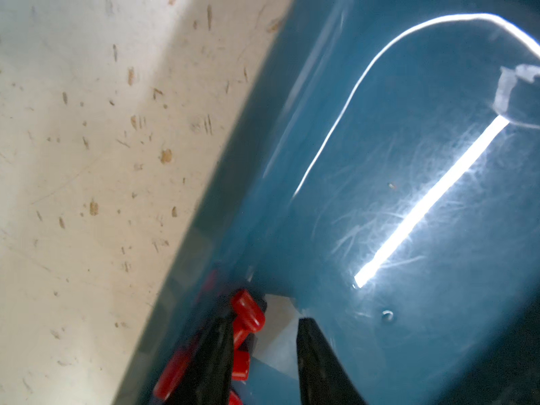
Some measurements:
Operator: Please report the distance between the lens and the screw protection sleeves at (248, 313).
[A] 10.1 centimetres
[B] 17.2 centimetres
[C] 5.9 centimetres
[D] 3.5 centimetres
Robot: [A] 10.1 centimetres
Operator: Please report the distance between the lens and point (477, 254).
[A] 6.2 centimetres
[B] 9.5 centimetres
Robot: [B] 9.5 centimetres
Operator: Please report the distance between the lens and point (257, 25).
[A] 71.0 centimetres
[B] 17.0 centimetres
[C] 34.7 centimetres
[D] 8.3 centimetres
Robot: [D] 8.3 centimetres
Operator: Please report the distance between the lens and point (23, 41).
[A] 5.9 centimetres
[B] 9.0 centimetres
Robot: [B] 9.0 centimetres
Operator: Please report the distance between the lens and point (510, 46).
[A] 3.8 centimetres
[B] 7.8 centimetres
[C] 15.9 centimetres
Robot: [B] 7.8 centimetres
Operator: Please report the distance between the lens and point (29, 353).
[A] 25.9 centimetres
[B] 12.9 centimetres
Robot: [B] 12.9 centimetres
